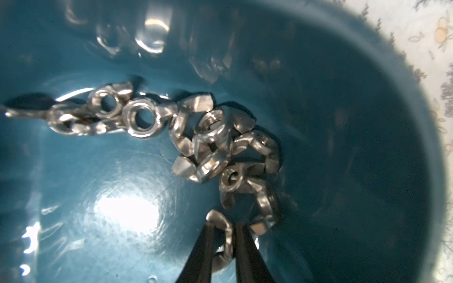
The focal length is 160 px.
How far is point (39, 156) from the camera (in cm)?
8.0
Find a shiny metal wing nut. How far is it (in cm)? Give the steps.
Location: (120, 91)
Edge pixels: (88, 109), (132, 93)
Apparent span = sqrt((132 - 88)^2 + (109 - 93)^2) = 47 px
Real span: about 2.2 cm
Distance from the camera = focal length * real span / apparent span = 160 * 2.2 / 47 = 7.5 cm
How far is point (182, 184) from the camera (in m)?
0.092
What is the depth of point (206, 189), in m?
0.094
